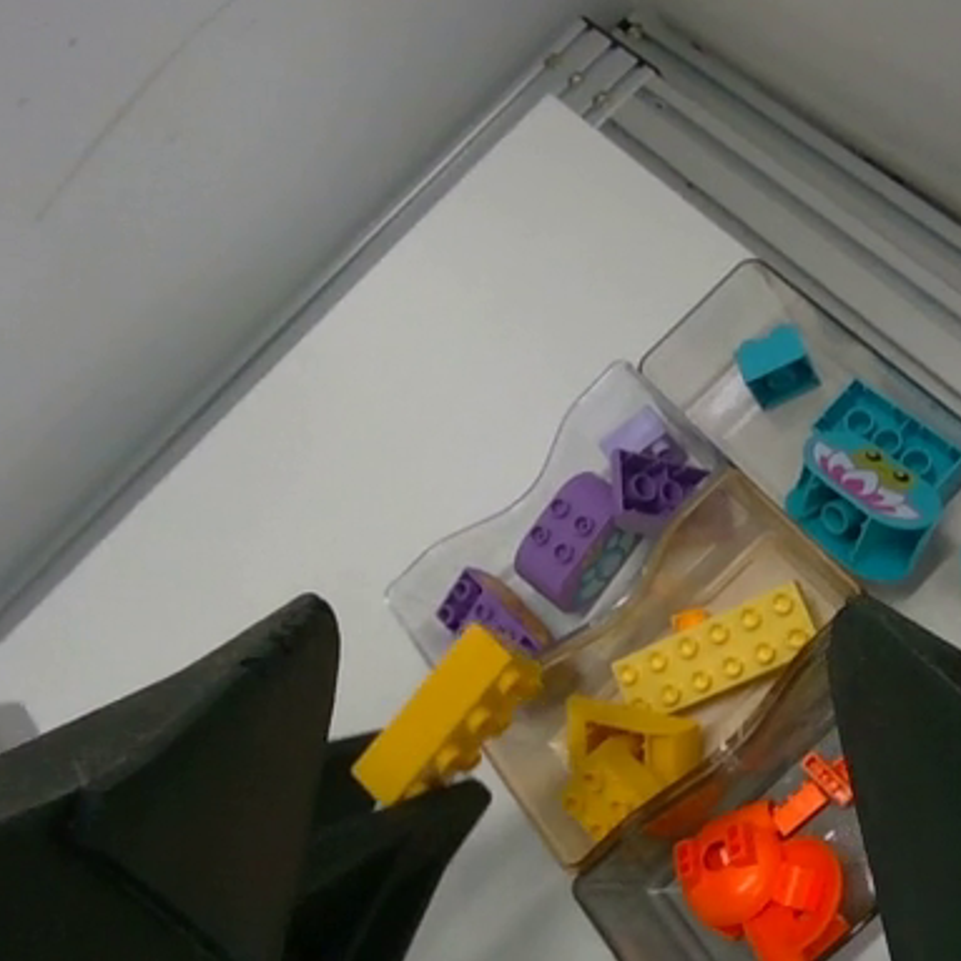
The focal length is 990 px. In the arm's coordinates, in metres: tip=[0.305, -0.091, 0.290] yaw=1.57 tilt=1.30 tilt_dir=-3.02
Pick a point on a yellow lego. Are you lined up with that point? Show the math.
Yellow lego: pixel (477, 683)
Where the gripper would land, going straight down: (906, 804)
Offset right in the picture: about -0.105 m
Offset up in the picture: about 0.030 m
Picture right, in the arm's axes = (cos(yaw), sin(yaw)) = (cos(1.57), sin(1.57)) = (0.001, 1.000)
Picture up, in the arm's axes = (-sin(yaw), cos(yaw)) = (-1.000, 0.001)
Move = offset right * picture right + offset up * picture up = -0.105 * (0.001, 1.000) + 0.030 * (-1.000, 0.001) = (-0.030, -0.105) m
Goal = tip + move = (0.305, -0.091) + (-0.030, -0.105) = (0.275, -0.196) m
Length of the move = sqrt((-0.030)^2 + (-0.105)^2) = 0.109 m
Lined up (within 0.02 m)? 0.109 >= 0.02, so no
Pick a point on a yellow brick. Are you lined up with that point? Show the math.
Yellow brick: pixel (668, 746)
Where the gripper would land, going straight down: (906, 804)
Offset right in the picture: about -0.088 m
Offset up in the picture: about 0.026 m
Picture right, in the arm's axes = (cos(yaw), sin(yaw)) = (cos(1.57), sin(1.57)) = (0.001, 1.000)
Picture up, in the arm's axes = (-sin(yaw), cos(yaw)) = (-1.000, 0.001)
Move = offset right * picture right + offset up * picture up = -0.088 * (0.001, 1.000) + 0.026 * (-1.000, 0.001) = (-0.026, -0.088) m
Goal = tip + move = (0.305, -0.091) + (-0.026, -0.088) = (0.279, -0.179) m
Length of the move = sqrt((-0.026)^2 + (-0.088)^2) = 0.092 m
Lined up (within 0.02 m)? 0.092 >= 0.02, so no
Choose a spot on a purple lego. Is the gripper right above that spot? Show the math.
Purple lego: pixel (573, 548)
Where the gripper would land, going straight down: (906, 804)
Offset right in the picture: about -0.126 m
Offset up in the picture: about 0.117 m
Picture right, in the arm's axes = (cos(yaw), sin(yaw)) = (cos(1.57), sin(1.57)) = (0.001, 1.000)
Picture up, in the arm's axes = (-sin(yaw), cos(yaw)) = (-1.000, 0.001)
Move = offset right * picture right + offset up * picture up = -0.126 * (0.001, 1.000) + 0.117 * (-1.000, 0.001) = (-0.117, -0.126) m
Goal = tip + move = (0.305, -0.091) + (-0.117, -0.126) = (0.188, -0.217) m
Length of the move = sqrt((-0.117)^2 + (-0.126)^2) = 0.172 m
Lined up (within 0.02 m)? 0.172 >= 0.02, so no
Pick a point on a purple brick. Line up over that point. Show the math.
Purple brick: pixel (477, 598)
Where the gripper would land, going straight down: (906, 804)
Offset right in the picture: about -0.179 m
Offset up in the picture: about 0.102 m
Picture right, in the arm's axes = (cos(yaw), sin(yaw)) = (cos(1.57), sin(1.57)) = (0.001, 1.000)
Picture up, in the arm's axes = (-sin(yaw), cos(yaw)) = (-1.000, 0.001)
Move = offset right * picture right + offset up * picture up = -0.179 * (0.001, 1.000) + 0.102 * (-1.000, 0.001) = (-0.102, -0.179) m
Goal = tip + move = (0.305, -0.091) + (-0.102, -0.179) = (0.203, -0.270) m
Length of the move = sqrt((-0.102)^2 + (-0.179)^2) = 0.206 m
Lined up before the move (within 0.02 m)? 0.206 >= 0.02, so no
